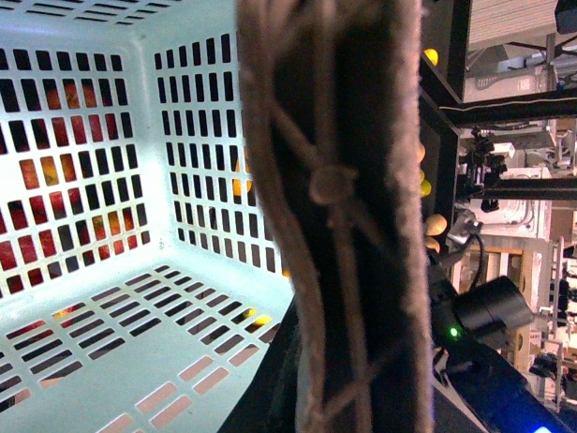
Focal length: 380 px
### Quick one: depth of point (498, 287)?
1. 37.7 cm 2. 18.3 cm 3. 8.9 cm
1

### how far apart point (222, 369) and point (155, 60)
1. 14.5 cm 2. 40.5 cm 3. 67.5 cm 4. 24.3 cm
4

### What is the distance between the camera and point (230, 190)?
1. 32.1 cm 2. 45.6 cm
1

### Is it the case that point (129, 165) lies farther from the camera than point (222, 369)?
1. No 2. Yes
2

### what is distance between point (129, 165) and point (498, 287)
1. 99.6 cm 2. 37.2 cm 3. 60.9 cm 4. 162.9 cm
2

